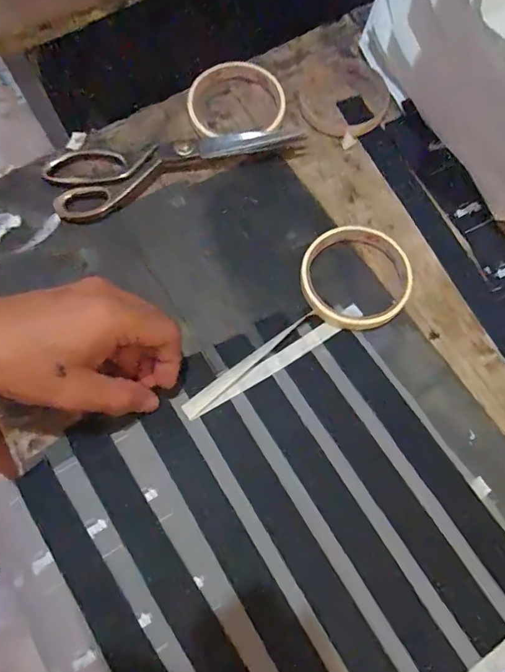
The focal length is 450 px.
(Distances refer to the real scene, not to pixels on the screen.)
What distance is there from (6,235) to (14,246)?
0.048ft

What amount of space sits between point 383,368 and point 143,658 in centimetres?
24.6

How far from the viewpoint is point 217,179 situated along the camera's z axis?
15.66 inches

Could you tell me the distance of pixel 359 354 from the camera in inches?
13.64

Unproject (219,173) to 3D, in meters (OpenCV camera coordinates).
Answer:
(-0.030, -0.144, 0.398)

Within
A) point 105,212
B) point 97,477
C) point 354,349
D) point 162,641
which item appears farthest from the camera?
point 105,212

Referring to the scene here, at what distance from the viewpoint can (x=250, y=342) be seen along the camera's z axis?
1.138 feet

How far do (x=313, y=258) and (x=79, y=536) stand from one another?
0.26 metres

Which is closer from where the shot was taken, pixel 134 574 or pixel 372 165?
pixel 134 574

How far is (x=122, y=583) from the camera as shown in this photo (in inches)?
11.04

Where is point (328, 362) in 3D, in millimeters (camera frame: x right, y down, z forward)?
(58, 20, 347)

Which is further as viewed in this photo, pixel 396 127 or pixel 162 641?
pixel 396 127

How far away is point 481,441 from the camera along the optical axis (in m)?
0.32

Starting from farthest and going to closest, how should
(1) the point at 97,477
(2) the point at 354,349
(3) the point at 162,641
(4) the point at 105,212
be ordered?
(4) the point at 105,212 > (2) the point at 354,349 > (1) the point at 97,477 > (3) the point at 162,641

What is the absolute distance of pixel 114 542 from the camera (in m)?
0.29

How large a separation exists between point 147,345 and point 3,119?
3.183ft

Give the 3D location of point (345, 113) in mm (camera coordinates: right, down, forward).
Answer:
(87, -209, 420)

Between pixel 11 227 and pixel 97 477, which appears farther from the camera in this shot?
pixel 11 227

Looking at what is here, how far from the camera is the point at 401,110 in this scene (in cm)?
42.0

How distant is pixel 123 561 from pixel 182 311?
0.597 ft

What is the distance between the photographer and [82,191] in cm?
38.5

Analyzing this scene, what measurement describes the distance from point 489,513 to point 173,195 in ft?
1.14

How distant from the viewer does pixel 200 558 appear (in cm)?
29.7
